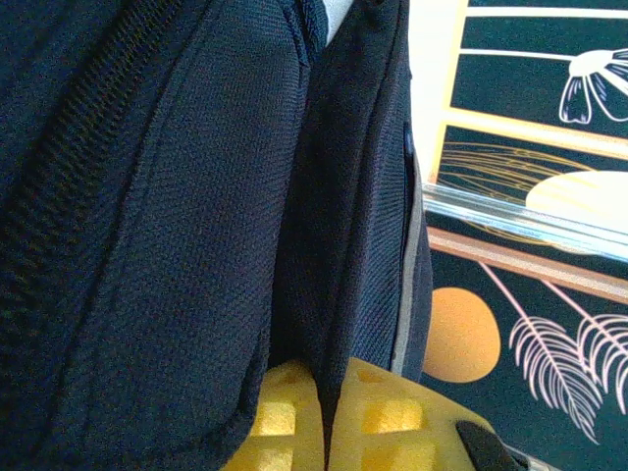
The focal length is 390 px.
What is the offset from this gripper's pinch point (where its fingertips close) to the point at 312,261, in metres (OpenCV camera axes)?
(-0.001, -0.028, 0.007)

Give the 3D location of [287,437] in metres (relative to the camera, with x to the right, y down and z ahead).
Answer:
(-0.004, 0.032, 0.061)

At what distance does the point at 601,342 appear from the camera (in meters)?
0.684

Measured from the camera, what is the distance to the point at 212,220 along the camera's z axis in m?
0.077

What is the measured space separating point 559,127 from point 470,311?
0.369 metres

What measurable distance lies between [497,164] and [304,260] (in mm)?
643

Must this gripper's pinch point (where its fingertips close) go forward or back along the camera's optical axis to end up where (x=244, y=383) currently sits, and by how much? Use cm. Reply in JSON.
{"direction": "back", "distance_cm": 2.0}

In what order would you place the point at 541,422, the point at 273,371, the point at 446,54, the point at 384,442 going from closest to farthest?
the point at 384,442, the point at 273,371, the point at 446,54, the point at 541,422

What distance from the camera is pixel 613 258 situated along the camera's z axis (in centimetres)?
72.0

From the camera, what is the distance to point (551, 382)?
0.681 meters

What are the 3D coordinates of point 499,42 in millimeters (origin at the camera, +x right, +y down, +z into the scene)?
(209, -217, 427)

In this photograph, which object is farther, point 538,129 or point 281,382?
point 538,129

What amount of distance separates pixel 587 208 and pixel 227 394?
783 millimetres

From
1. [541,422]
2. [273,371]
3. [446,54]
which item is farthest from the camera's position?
[541,422]

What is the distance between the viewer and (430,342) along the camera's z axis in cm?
73.7

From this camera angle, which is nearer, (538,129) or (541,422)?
(538,129)

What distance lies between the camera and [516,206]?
2.455ft

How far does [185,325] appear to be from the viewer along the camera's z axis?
2.65 inches

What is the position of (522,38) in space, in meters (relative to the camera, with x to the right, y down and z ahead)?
(0.226, -0.214, 0.413)

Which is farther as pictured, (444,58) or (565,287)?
(565,287)

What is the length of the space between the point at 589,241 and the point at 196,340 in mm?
845

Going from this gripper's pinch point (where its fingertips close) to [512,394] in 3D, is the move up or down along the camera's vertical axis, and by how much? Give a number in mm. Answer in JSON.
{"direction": "down", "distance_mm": 246}

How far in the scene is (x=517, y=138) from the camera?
0.568m

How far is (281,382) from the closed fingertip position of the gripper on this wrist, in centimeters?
1.8

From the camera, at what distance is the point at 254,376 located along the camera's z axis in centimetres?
7.5

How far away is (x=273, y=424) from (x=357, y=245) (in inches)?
1.74

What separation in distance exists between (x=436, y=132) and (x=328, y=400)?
0.622m
